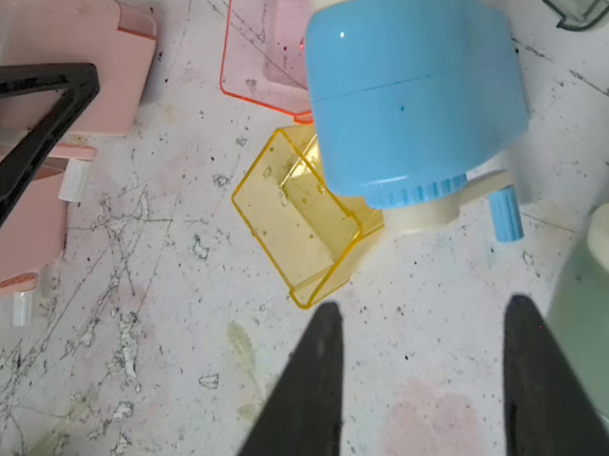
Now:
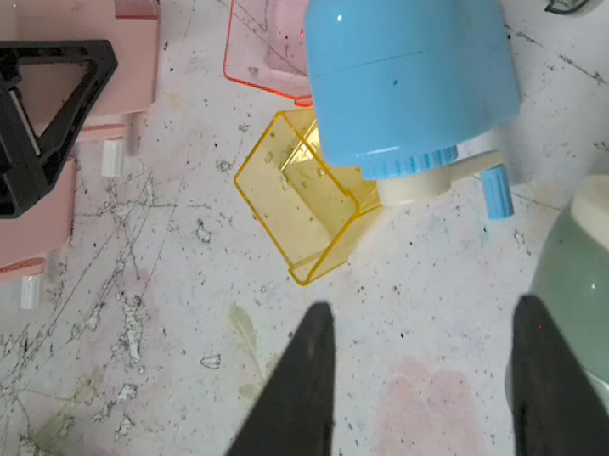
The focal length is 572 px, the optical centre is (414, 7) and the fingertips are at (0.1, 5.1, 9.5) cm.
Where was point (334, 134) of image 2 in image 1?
[336, 161]
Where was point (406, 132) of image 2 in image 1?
[413, 161]
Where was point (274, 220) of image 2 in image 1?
[273, 237]
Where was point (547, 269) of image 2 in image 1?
[562, 302]
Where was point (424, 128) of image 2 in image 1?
[432, 156]
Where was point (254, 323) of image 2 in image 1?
[253, 342]
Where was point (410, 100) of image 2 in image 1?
[417, 127]
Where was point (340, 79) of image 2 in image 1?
[343, 104]
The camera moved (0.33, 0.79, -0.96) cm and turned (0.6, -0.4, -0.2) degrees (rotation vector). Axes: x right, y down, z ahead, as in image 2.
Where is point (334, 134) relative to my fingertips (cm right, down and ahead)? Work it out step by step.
Match in image 1: (336, 161)
Lens distortion: small
With the camera's turn undone = (336, 161) rotated by (-0.6, 0.4, 0.2) degrees = (339, 167)
Disparity in y = 167 - 134 = 33 px
Pixels from centre = 167 - 7 = 160 px
Depth = (focal length * move down - pixels from centre * move ahead) / disparity = (572 * 0.79 - 160 * (-0.96)) / 33 = (451.88 - (-153.6)) / 33 = 605.48 / 33 = 18.3 cm
Right of the camera ≈ -2.6 cm
Down from the camera ≈ 3.8 cm
Offset = (right, down, depth) - fingertips = (-2.6, 3.8, 18.3) - (0.1, 5.1, 9.5) = (-2.7, -1.3, 8.8) cm
Would the fingertips close on that exact spot? no
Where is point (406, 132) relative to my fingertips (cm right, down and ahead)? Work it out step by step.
Match in image 1: (413, 161)
Lens distortion: small
With the camera's turn undone = (413, 161) rotated by (-0.6, 0.4, 0.2) degrees = (416, 167)
Disparity in y = 167 - 132 = 35 px
Pixels from centre = 167 - 7 = 160 px
Depth = (focal length * move down - pixels from centre * move ahead) / disparity = (572 * 0.79 - 160 * (-0.96)) / 35 = (451.88 - (-153.6)) / 35 = 605.48 / 35 = 17.3 cm
Right of the camera ≈ -0.3 cm
Down from the camera ≈ 3.5 cm
Offset = (right, down, depth) - fingertips = (-0.3, 3.5, 17.3) - (0.1, 5.1, 9.5) = (-0.4, -1.6, 7.8) cm
Would the fingertips close on that exact spot? no
